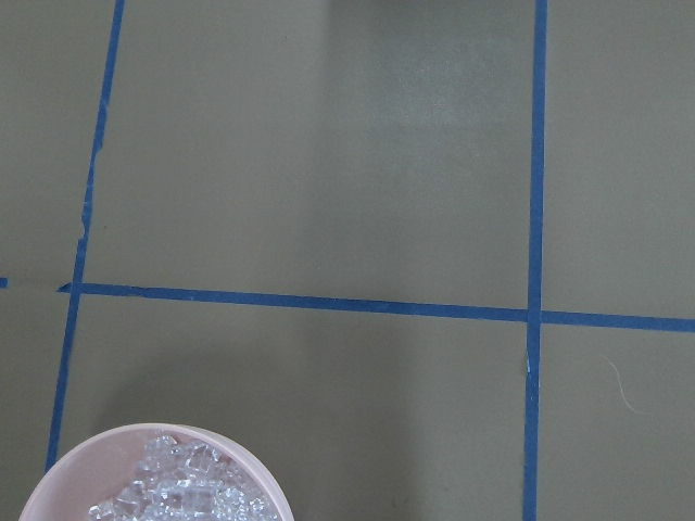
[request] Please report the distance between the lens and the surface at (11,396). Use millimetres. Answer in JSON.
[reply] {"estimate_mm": 457}
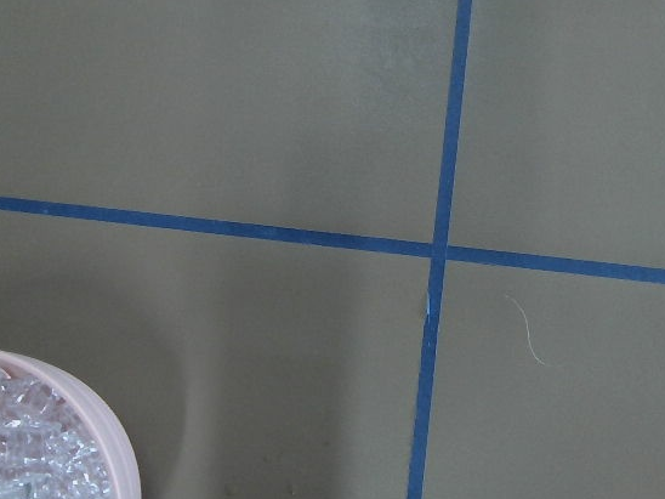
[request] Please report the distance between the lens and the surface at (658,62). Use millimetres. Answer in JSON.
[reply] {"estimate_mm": 392}
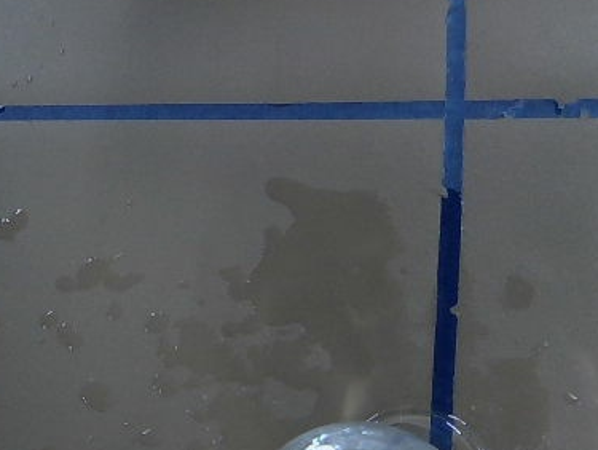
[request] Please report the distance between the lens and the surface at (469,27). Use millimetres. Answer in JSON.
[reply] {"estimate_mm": 395}
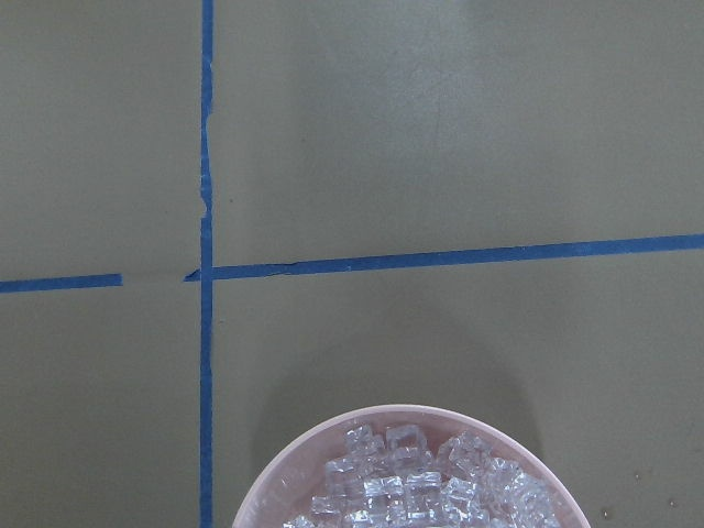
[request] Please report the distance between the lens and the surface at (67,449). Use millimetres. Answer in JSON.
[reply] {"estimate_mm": 402}
